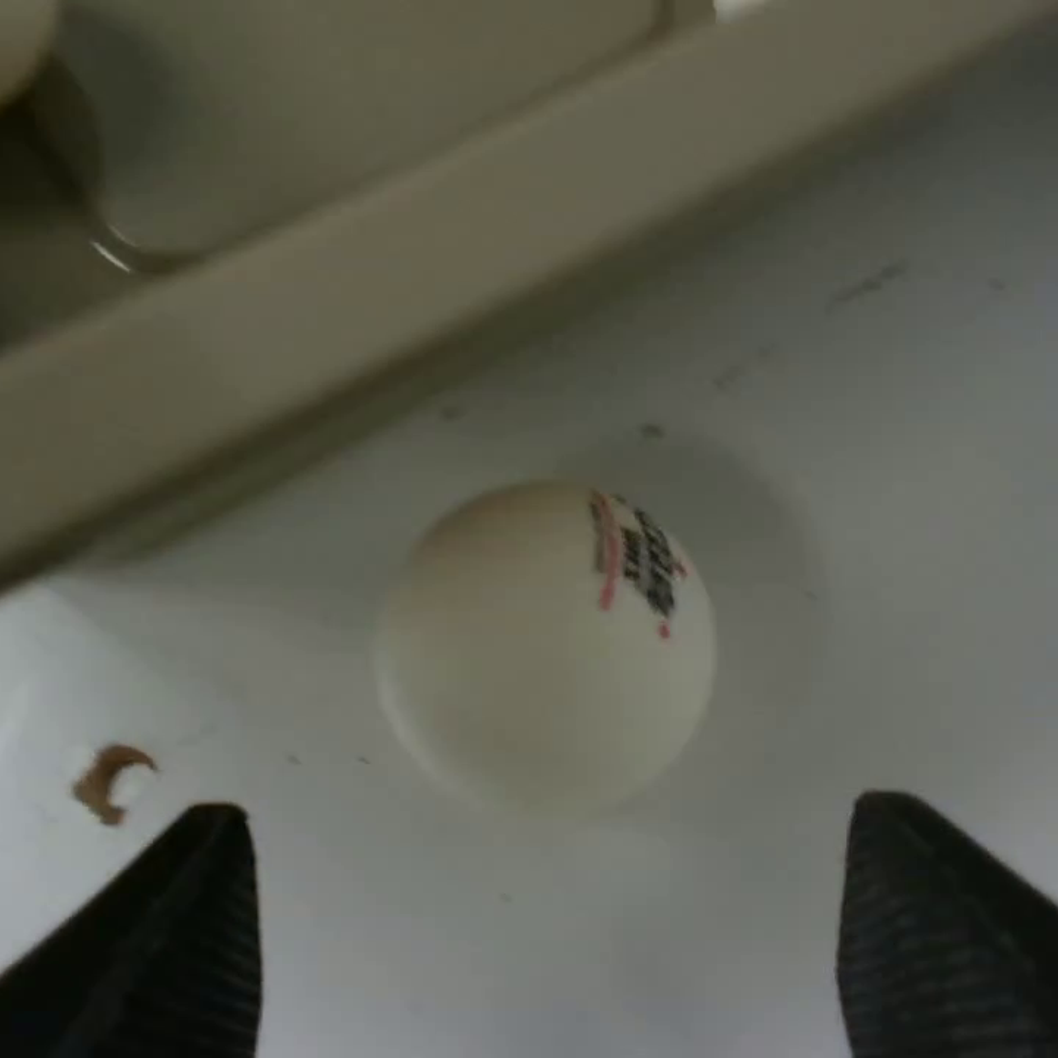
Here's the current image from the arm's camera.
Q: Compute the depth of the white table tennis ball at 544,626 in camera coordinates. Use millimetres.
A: 137 millimetres
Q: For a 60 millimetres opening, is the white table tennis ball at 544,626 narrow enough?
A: yes
